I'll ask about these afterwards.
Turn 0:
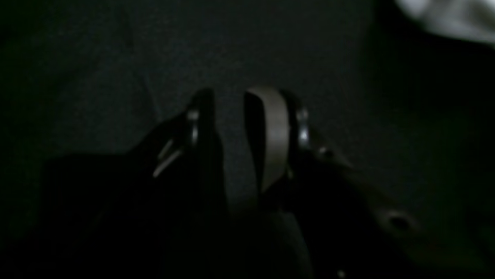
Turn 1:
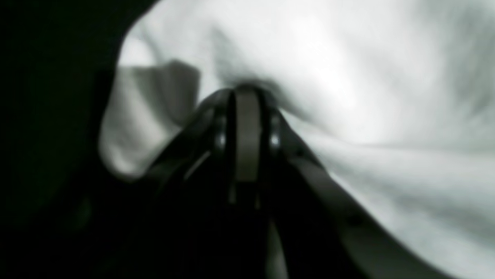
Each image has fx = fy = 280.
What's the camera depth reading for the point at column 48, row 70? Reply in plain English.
Depth: 5.4 inches.
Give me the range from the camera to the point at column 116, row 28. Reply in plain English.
5.5 inches.
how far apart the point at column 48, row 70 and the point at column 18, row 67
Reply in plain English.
Approximately 0.6 inches.
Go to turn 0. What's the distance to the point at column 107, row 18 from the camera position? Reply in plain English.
The depth is 7.1 inches.
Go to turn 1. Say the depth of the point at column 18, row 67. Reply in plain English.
Roughly 5.3 inches.
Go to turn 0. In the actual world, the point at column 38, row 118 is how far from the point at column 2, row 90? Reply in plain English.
Around 1.1 inches, point to point.
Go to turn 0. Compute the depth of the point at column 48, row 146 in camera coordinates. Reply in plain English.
It's 6.1 inches away.
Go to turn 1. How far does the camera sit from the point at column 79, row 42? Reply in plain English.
The point at column 79, row 42 sits about 5.4 inches away.
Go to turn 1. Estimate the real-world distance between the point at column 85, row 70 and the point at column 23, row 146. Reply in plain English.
Roughly 1.9 inches in a straight line.
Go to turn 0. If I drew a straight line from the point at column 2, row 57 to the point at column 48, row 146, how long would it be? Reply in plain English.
Approximately 2.5 inches.
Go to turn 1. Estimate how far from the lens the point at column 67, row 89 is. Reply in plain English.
It's roughly 5.5 inches from the lens.
